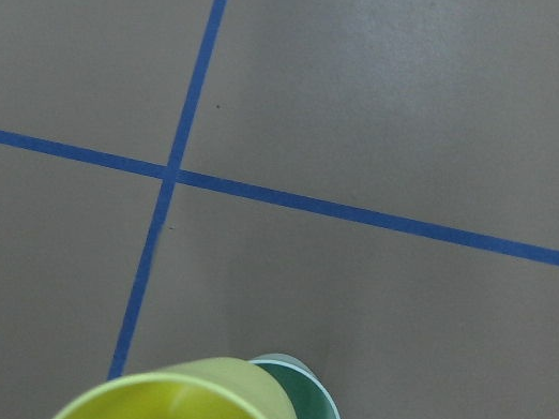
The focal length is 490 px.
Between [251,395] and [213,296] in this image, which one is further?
[213,296]

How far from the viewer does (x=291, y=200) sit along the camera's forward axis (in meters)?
0.34

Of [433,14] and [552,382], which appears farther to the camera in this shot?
[433,14]

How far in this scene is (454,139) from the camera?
0.34m

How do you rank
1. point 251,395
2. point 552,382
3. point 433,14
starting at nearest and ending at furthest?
1. point 251,395
2. point 552,382
3. point 433,14

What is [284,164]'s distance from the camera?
0.35 metres

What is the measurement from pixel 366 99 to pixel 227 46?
0.11 m

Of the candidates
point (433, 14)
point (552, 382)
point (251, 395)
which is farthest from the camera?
point (433, 14)

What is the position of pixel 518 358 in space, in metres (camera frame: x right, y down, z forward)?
(0.156, 0.097, 0.328)

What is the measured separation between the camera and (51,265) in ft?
1.14

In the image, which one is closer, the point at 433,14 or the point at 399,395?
the point at 399,395

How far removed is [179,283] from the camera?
1.121 feet

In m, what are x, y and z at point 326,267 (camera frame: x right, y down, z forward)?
(0.032, 0.039, 0.339)

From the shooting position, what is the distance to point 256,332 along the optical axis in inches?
13.23

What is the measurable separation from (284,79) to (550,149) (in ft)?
0.62

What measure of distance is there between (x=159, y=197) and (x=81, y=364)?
0.13 m

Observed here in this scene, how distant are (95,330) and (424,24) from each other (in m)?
0.32

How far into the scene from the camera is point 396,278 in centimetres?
33.6

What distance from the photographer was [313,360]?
332 mm

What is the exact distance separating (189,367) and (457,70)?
0.29 meters

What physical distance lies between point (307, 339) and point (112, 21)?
0.27 metres

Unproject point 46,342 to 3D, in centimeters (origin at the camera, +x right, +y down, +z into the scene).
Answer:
(-16.3, 9.3, 34.1)

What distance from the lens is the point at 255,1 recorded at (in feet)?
1.19
